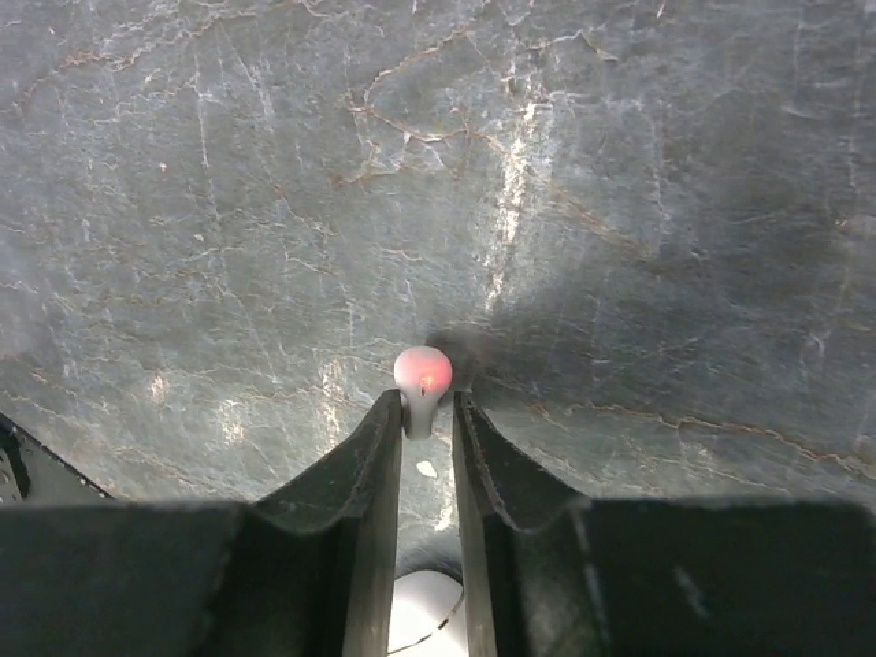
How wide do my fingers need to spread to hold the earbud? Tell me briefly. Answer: roughly 0.5 inches
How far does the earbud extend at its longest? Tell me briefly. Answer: Roughly 1.1 inches.
